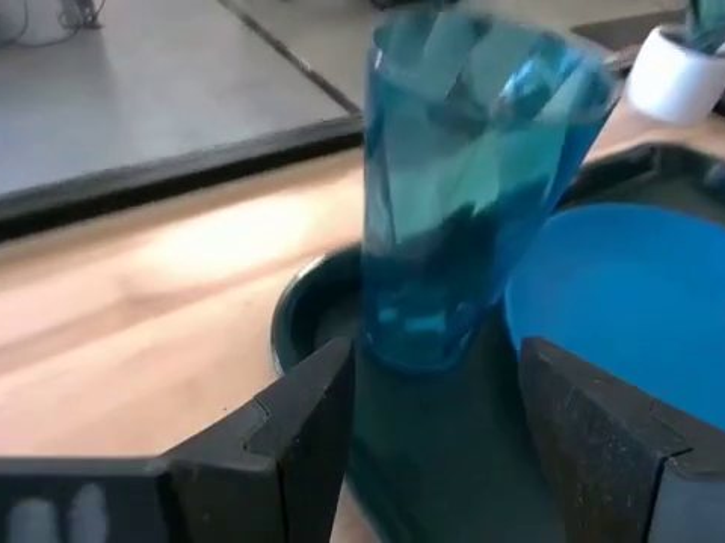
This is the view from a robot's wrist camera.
the point at (136, 58)–the cup at (438, 234) distance: 269.2 centimeters
the point at (260, 71) behind the cup at (438, 234) (depth): 231.3 centimeters
the point at (64, 23) range from camera: 254.2 centimeters
Distance (the point at (64, 23), the point at (328, 159)): 281.8 centimeters
camera proximity the point at (43, 376) vs the point at (328, 159): the point at (43, 376)
depth to the point at (136, 58): 242.1 centimeters
less depth (the point at (375, 299) vs the point at (639, 287)): the point at (375, 299)
